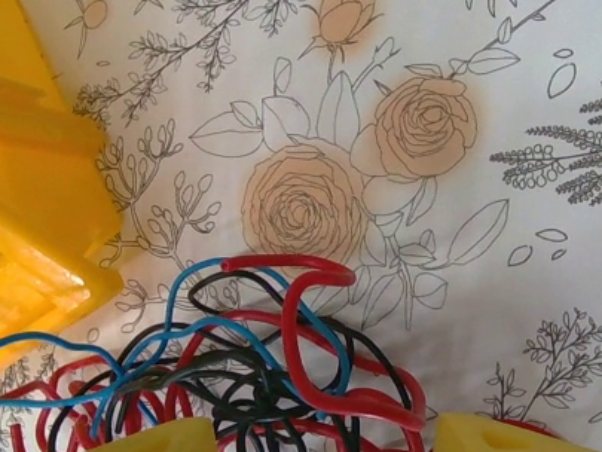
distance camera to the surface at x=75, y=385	194mm
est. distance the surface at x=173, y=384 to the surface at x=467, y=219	90mm
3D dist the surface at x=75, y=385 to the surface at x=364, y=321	103mm
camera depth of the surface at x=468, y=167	142mm
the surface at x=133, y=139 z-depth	191mm
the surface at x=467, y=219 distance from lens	143mm
